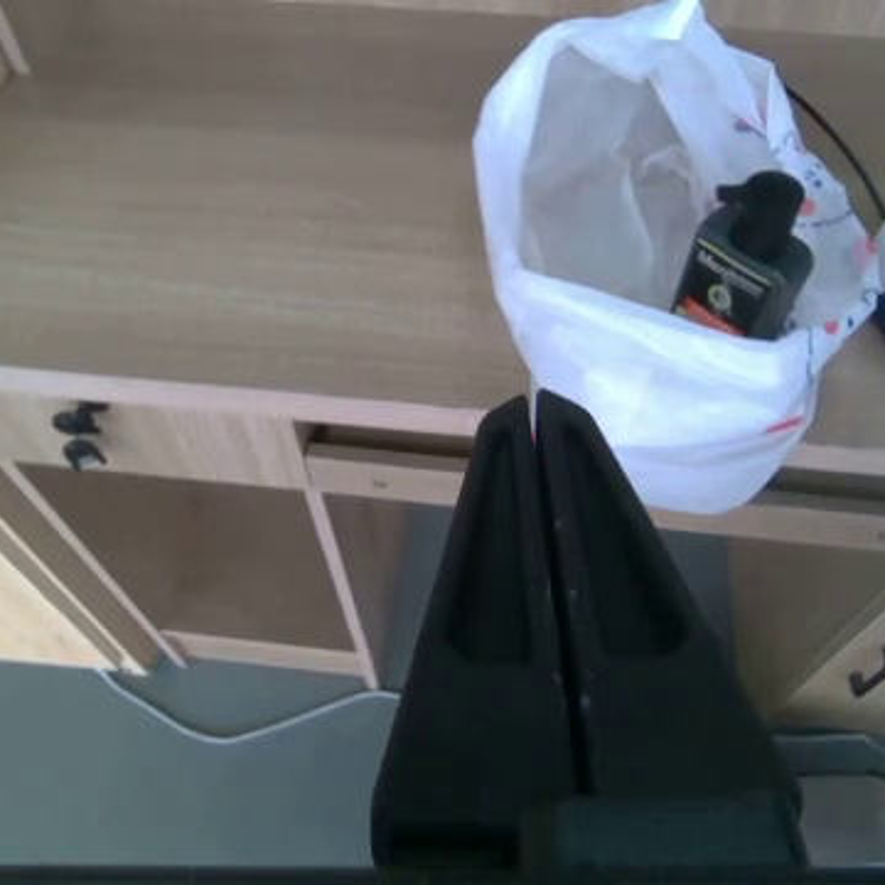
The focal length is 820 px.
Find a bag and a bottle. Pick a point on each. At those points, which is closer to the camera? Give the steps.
Bag: pixel (635, 114), depth ≈ 56.9 cm
Bottle: pixel (751, 261), depth ≈ 42.5 cm
Comparison: 42.5 < 56.9
Answer: bottle
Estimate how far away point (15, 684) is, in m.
1.07
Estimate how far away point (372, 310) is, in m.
0.52
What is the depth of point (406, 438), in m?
0.58
